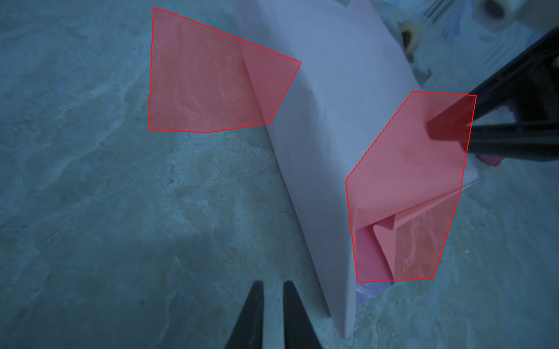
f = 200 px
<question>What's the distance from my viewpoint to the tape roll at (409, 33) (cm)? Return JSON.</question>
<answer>{"estimate_cm": 29.4}</answer>
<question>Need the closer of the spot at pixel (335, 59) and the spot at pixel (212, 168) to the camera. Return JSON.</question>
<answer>{"estimate": "spot at pixel (335, 59)"}</answer>
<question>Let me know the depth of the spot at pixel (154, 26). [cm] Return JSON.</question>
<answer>{"estimate_cm": 20.2}</answer>
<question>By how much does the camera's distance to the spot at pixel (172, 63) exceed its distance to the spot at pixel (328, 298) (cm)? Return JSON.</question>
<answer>{"estimate_cm": 5.3}</answer>
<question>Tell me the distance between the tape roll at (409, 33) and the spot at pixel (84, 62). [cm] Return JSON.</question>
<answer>{"estimate_cm": 40.0}</answer>
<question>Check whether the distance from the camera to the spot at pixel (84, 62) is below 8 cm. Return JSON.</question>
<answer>{"estimate": false}</answer>
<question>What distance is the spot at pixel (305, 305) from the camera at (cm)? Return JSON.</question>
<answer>{"estimate_cm": 14.9}</answer>
